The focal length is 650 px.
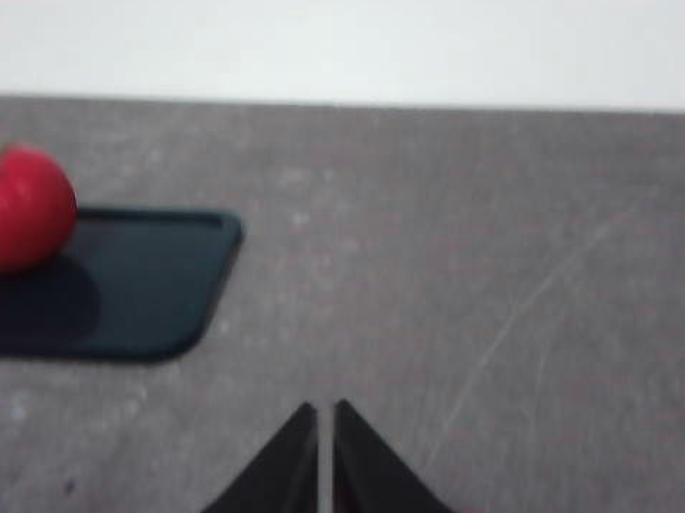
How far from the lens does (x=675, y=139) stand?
62.5 centimetres

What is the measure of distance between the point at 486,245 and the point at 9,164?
29.8cm

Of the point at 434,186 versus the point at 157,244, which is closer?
the point at 157,244

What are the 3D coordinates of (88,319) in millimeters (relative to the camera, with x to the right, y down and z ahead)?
(-138, 34, 350)

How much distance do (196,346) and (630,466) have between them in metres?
0.21

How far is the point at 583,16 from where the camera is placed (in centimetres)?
65.6

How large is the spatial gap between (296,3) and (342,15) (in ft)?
0.16

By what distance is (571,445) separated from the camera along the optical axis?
28.5 cm

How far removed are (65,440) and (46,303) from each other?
109 mm

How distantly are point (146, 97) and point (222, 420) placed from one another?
0.51m

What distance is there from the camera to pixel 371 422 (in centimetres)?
29.3

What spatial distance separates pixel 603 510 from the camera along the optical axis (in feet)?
0.84

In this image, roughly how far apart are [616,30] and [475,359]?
47.3cm

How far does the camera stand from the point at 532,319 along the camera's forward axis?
1.201ft

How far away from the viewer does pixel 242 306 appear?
0.37m

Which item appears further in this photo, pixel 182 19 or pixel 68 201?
pixel 182 19

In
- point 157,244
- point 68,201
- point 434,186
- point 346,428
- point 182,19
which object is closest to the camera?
point 346,428

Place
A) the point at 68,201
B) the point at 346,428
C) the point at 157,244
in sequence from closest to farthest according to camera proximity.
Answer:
1. the point at 346,428
2. the point at 68,201
3. the point at 157,244

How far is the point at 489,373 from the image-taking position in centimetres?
32.4

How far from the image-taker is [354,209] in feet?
1.58

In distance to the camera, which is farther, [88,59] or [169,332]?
[88,59]

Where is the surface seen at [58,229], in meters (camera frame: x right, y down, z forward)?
(-0.168, -0.016, 0.381)

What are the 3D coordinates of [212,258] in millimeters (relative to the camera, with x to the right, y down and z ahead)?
(-82, 1, 406)
